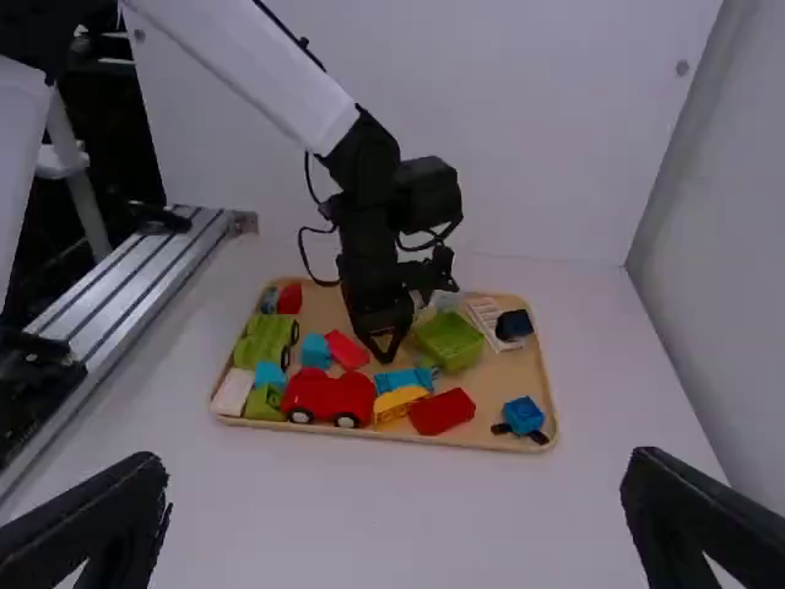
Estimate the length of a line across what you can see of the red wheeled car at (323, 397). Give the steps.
True size: about 9.3 cm
Edge pixels: (285, 393), (372, 402)
Apparent size = sqrt((372 - 285)^2 + (402 - 393)^2) = 87 px
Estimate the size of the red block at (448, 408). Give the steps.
True size: about 6.7 cm
Edge pixels: (414, 424), (469, 399)
Apparent size = sqrt((469 - 414)^2 + (424 - 399)^2) = 60 px
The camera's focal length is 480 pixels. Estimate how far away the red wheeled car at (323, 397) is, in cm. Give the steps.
Depth = focal length * true size / apparent size = 480 * 9.3 / 87 = 51.3 cm
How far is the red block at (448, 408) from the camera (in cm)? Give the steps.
Depth = focal length * true size / apparent size = 480 * 6.7 / 60 = 53.6 cm
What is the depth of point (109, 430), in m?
0.49
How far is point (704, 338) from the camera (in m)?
0.58
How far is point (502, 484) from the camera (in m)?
0.47
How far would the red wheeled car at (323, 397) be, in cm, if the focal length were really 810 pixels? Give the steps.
Depth = focal length * true size / apparent size = 810 * 9.3 / 87 = 86.6 cm
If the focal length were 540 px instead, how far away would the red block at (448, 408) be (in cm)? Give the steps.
Depth = focal length * true size / apparent size = 540 * 6.7 / 60 = 60.3 cm
